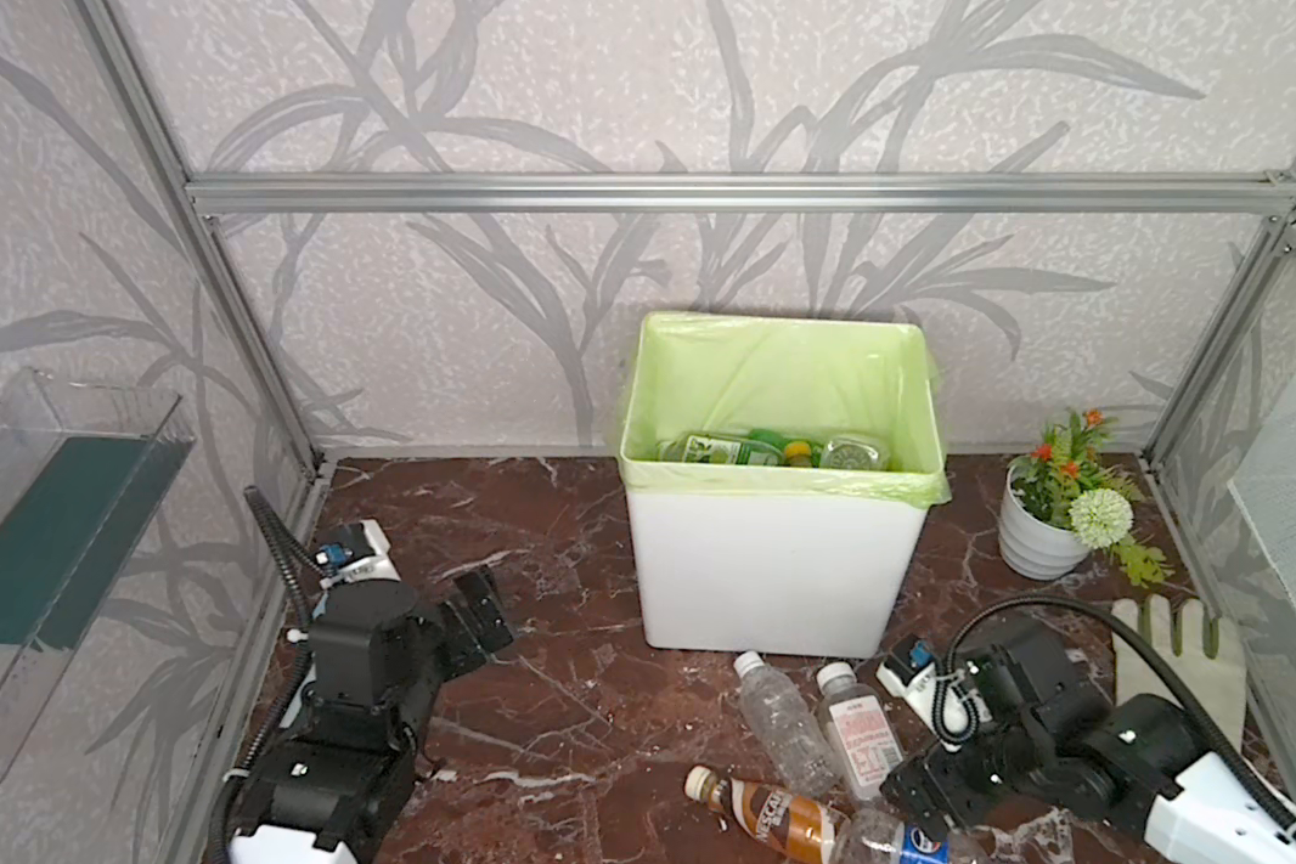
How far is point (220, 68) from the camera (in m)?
0.884
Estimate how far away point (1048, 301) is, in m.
1.114
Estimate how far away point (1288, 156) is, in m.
0.966
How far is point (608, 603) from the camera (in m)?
1.089
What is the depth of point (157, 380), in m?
0.962
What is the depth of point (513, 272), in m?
1.073
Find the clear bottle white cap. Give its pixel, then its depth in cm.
(788, 733), 95.5 cm
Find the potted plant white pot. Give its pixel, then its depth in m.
(1065, 502), 1.005 m
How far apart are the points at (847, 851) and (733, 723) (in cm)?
18.4
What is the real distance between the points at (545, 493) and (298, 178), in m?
0.470
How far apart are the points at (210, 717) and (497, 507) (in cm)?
41.7
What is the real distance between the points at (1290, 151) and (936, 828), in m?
0.824
